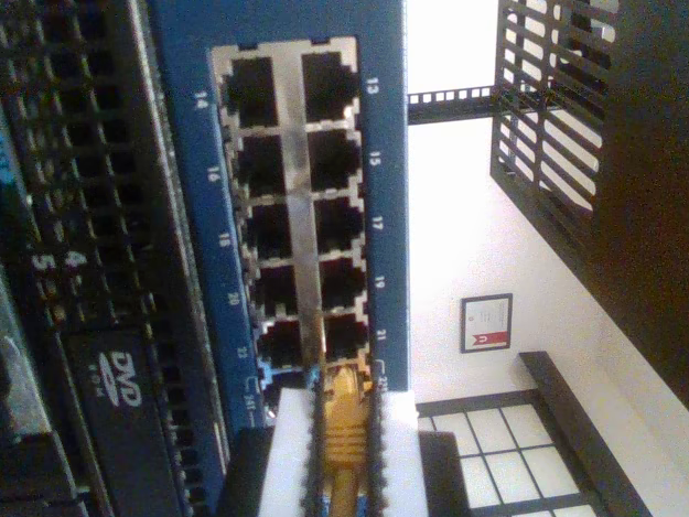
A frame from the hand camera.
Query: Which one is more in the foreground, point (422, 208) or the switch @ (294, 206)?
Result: the switch @ (294, 206)
